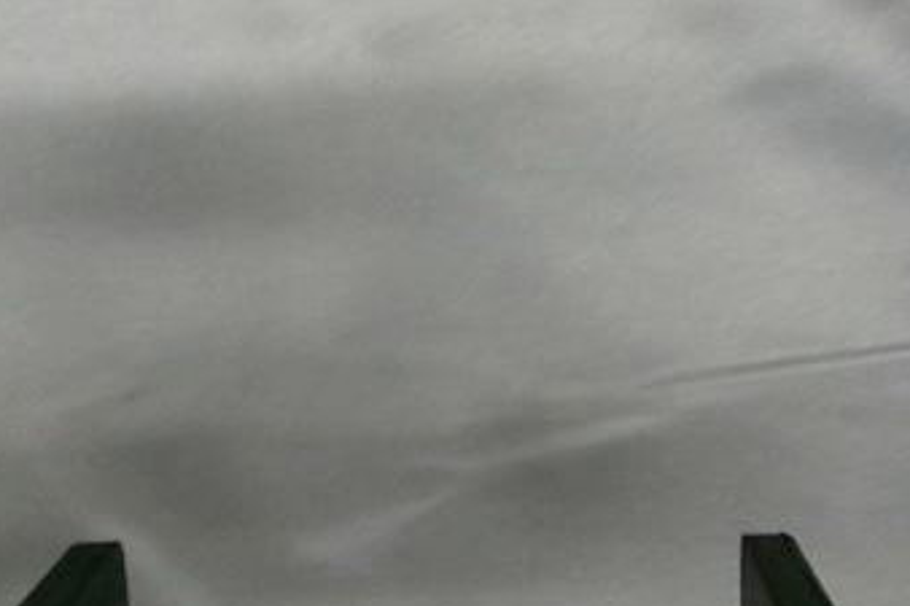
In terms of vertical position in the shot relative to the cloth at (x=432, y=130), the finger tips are further down.
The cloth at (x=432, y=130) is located 8.5 cm from the end effector's fingertips.
